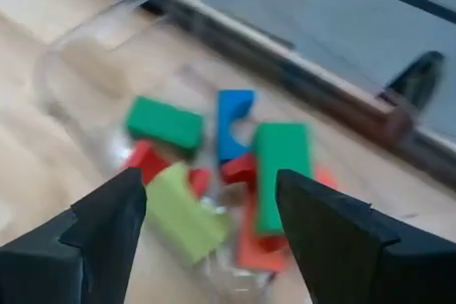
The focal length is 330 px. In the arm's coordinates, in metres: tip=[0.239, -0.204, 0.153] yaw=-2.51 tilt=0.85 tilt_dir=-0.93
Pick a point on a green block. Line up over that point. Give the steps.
Green block: pixel (192, 227)
Spot straight below the gripper: (200, 239)
Error right in the image ~ -0.005 m
Error up in the image ~ 0.008 m
Image right, in the arm's axes = (cos(yaw), sin(yaw)) = (cos(-2.51), sin(-2.51)) = (-0.807, -0.590)
Image up, in the arm's axes = (-sin(yaw), cos(yaw)) = (0.590, -0.807)
Move = error right * image right + error up * image up = -0.005 * (-0.807, -0.590) + 0.008 * (0.590, -0.807) = (0.009, -0.004) m
Target = tip + move = (0.239, -0.204) + (0.009, -0.004) = (0.248, -0.208) m
Distance to move = sqrt(0.009**2 + (-0.004)**2) = 0.010 m
Lined up already (within 0.02 m)? 0.010 < 0.02, so yes
